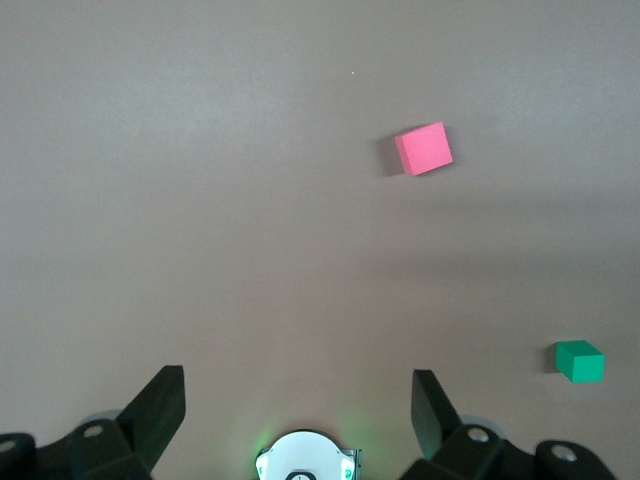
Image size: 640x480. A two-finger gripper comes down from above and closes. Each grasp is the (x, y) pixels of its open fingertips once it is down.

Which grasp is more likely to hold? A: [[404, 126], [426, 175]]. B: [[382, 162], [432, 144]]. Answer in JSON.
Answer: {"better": "A", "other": "finger_hits_object"}

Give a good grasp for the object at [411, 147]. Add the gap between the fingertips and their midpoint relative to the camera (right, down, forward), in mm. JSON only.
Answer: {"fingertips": [[411, 122], [431, 174]], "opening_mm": 82, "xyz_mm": [147, -142, 576]}

